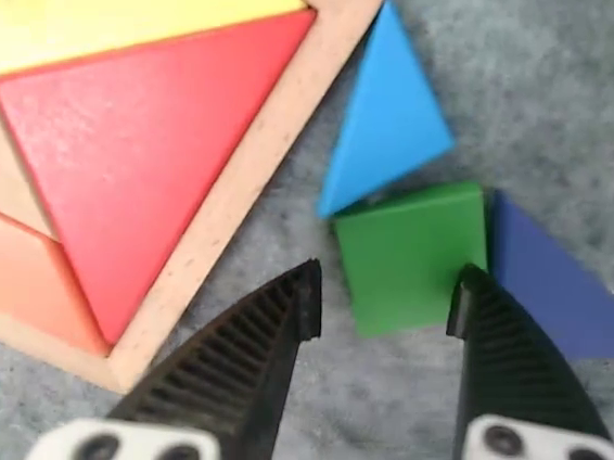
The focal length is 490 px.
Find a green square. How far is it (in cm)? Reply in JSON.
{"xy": [410, 254], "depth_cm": 12.1}
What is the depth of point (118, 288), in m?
0.121
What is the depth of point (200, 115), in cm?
10.5
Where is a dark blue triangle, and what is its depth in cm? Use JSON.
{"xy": [553, 288], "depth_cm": 12.7}
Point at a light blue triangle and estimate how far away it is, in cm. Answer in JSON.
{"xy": [384, 118], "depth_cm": 10.5}
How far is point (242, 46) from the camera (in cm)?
10.1
